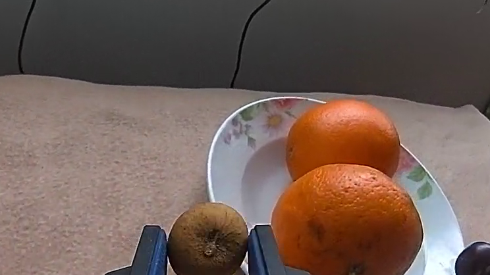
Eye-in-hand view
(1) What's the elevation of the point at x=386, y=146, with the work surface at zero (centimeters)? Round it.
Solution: Roughly 6 centimetres.
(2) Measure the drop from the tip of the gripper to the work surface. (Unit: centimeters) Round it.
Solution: Roughly 7 centimetres.
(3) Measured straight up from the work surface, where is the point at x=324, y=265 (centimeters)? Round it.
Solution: Roughly 5 centimetres.
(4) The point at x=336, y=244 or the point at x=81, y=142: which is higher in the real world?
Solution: The point at x=336, y=244.
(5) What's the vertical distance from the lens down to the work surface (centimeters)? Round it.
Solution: Roughly 18 centimetres.
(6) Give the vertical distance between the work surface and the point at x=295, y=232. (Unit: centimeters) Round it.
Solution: Roughly 5 centimetres.
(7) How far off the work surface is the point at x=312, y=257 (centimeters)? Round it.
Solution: Roughly 4 centimetres.
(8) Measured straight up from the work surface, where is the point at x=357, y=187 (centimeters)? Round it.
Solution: Roughly 7 centimetres.
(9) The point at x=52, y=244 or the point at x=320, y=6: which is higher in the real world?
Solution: The point at x=320, y=6.
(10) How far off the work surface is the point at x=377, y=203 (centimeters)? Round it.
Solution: Roughly 7 centimetres.
